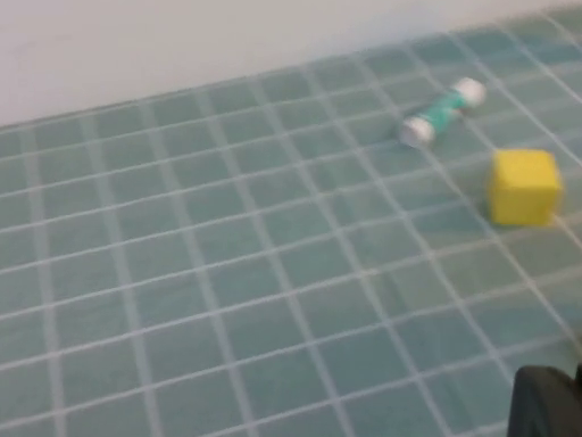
<question>For this image, determine the depth of point column 574, row 126. Answer in mm. A rough figure will do. Return JSON.</question>
<answer>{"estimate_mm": 539}</answer>
<question>For this image, determine the depth of point column 76, row 30. Answer in mm. A rough figure will do. Return JSON.</question>
<answer>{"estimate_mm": 538}</answer>
<question>For this image, determine the depth of point column 108, row 33. Answer in mm. A rough figure will do. Return JSON.</question>
<answer>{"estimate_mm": 547}</answer>
<question>For this image, determine the depth of point column 238, row 196. Answer in mm. A rough figure will do. Return JSON.</question>
<answer>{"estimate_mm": 494}</answer>
